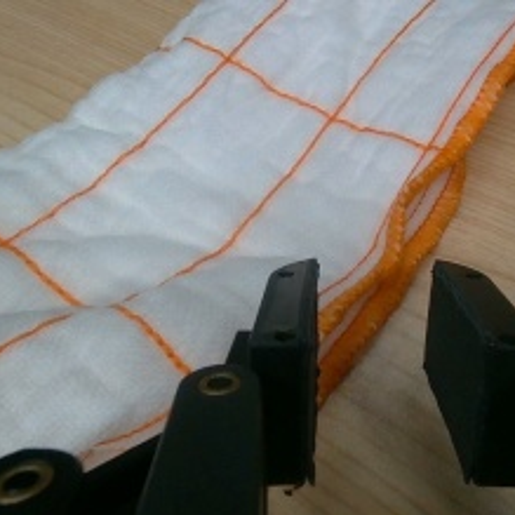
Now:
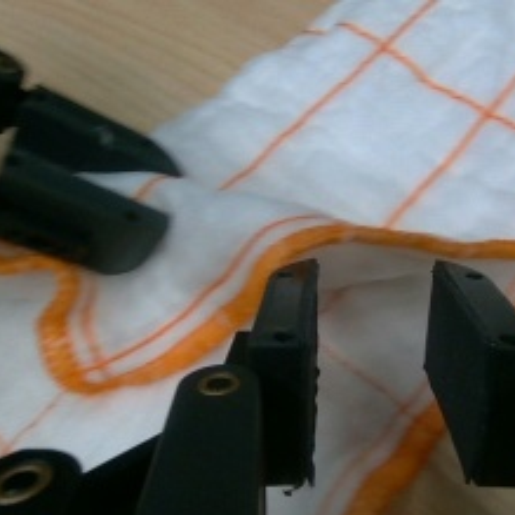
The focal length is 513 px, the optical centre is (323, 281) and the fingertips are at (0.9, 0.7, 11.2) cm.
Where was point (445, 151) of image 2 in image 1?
[291, 159]
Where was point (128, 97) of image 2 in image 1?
out of view
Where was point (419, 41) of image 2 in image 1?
[265, 50]
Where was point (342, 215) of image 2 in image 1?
[186, 231]
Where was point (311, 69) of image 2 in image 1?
[155, 87]
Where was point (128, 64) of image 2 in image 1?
out of view
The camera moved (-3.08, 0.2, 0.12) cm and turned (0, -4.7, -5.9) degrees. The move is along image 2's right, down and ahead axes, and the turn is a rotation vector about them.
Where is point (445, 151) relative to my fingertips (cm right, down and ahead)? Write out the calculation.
In image 1: (291, 159)
Lens distortion: small
Corrected for the turn = (291, 159) rotated by (0, 4.7, 5.9) degrees = (346, 159)
Shift in x = 346 - 445 = -99 px
Pixels from centre = 346 - 323 = 23 px
Depth = (focal length * move right - pixels from centre * move ahead) / shift = (513 * (-3.08) - 23 * 0.12) / (-99) = (-1580.04 - 2.76) / (-99) = -1582.8 / (-99) = 16.0 cm
Right of the camera = (x - centre x) * depth / focal length = (445 - 323) * 16.0 / 513 = 3.8 cm
Down from the camera = (y - centre y) * depth / focal length = (151 - 281) * 16.0 / 513 = -4.1 cm
From the fingertips = (right, down, depth) - fingertips = (3.8, -4.1, 16.0) - (0.9, 0.7, 11.2) = (2.9, -4.8, 4.8) cm
Between the fingers? no
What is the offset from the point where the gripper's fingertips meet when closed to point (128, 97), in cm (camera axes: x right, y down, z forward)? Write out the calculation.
In image 1: out of view, so can't triangulate
Depth ≈ 19.8 cm
Right of the camera = (x - centre x) * depth / focal length = (128 - 323) * 19.8 / 513 = -7.5 cm
Down from the camera = (y - centre y) * depth / focal length = (97 - 281) * 19.8 / 513 = -7.1 cm
From the fingertips = (right, down, depth) - fingertips = (-7.5, -7.1, 19.8) - (0.9, 0.7, 11.2) = (-8.4, -7.8, 8.6) cm
Between the fingers? no
